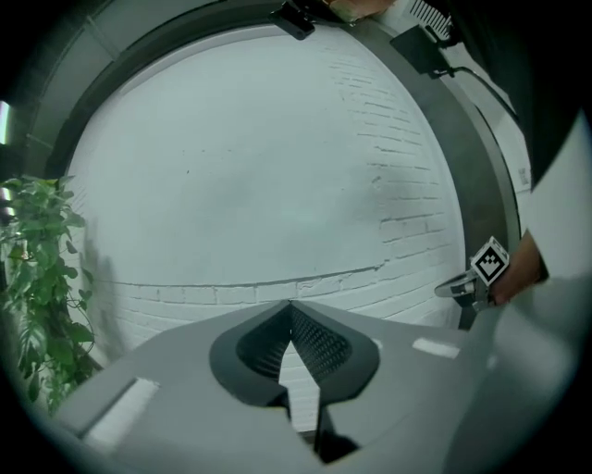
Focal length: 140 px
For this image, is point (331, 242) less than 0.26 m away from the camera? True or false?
false
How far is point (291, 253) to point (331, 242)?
Straight-line distance, point (291, 253) to point (331, 242): 0.107 m.
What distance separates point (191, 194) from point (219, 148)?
Measured point to point, point (191, 194) and point (219, 148) are 0.164 m apart.
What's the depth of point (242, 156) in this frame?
Looking through the camera, point (242, 156) is about 0.355 m away.
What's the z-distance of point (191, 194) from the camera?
The range from the camera to point (191, 194) is 0.344 m.
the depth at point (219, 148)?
The distance from the camera to point (219, 148) is 0.353 m.
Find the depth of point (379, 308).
Point (379, 308) lies at roughly 0.352 m from the camera.
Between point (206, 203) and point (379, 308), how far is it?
Point (206, 203) lies at a distance from point (379, 308) of about 0.585 m.
